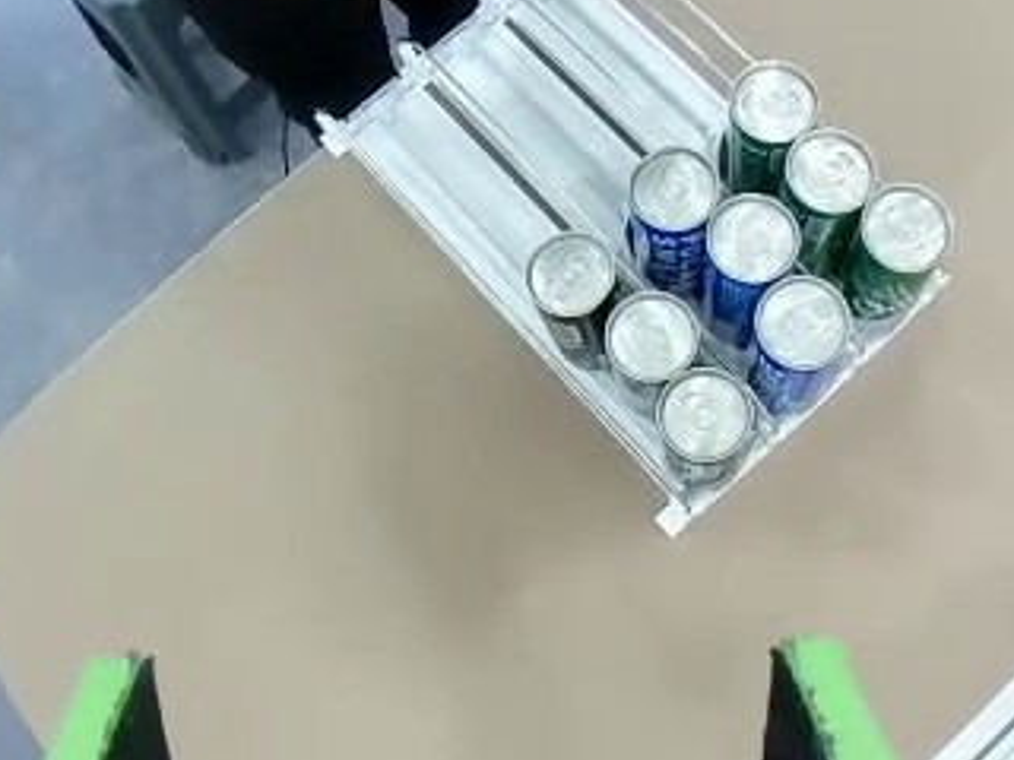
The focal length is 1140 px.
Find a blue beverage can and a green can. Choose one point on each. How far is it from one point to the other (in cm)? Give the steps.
Blue beverage can: pixel (676, 191), depth ≈ 62.5 cm
Green can: pixel (831, 175), depth ≈ 61.0 cm
Offset across the image ≈ 8.7 cm
Depth offset = 62.5 - 61.0 = 1.5 cm
Total distance = √(offset across the image² + depth offset²) = √(8.7² + 1.5²) = 8.8 cm
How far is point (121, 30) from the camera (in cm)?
153.7
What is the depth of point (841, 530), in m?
0.69
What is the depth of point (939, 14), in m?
0.77
